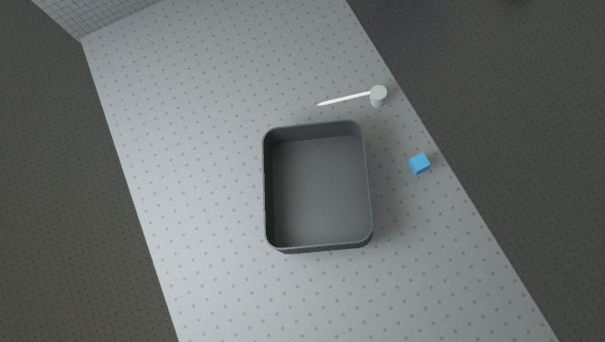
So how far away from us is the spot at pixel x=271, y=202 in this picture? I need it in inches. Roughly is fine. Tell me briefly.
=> Around 36 inches.
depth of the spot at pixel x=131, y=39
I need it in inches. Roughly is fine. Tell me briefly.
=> Roughly 47 inches.
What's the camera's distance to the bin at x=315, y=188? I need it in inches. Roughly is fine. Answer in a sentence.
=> The depth is 37 inches.
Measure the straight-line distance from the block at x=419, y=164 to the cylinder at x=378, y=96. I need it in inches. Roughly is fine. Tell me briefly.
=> About 8 inches.
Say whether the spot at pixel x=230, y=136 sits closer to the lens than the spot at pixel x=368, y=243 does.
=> No.
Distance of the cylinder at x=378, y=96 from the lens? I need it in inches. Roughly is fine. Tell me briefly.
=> 37 inches.
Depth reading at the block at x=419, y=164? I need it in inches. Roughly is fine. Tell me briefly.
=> Roughly 35 inches from the viewpoint.
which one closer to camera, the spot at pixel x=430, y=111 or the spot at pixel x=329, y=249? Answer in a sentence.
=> The spot at pixel x=329, y=249 sits closer.
